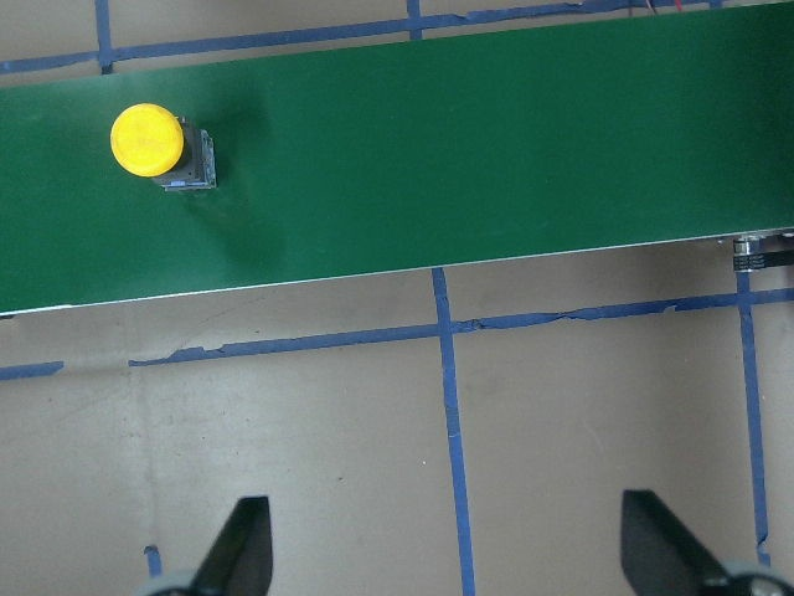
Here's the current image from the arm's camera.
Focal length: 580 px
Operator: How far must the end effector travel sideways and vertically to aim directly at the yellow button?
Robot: 15.4 cm left and 12.7 cm up.
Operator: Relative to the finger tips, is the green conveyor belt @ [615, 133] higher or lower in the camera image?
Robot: Higher.
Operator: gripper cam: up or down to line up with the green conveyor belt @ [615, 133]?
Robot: Up.
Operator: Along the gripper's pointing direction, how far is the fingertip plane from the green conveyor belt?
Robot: 23.8 cm.
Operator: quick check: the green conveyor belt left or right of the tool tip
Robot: Right.
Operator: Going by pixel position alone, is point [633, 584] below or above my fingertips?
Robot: Below.
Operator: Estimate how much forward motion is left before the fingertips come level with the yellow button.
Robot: 17.7 cm.
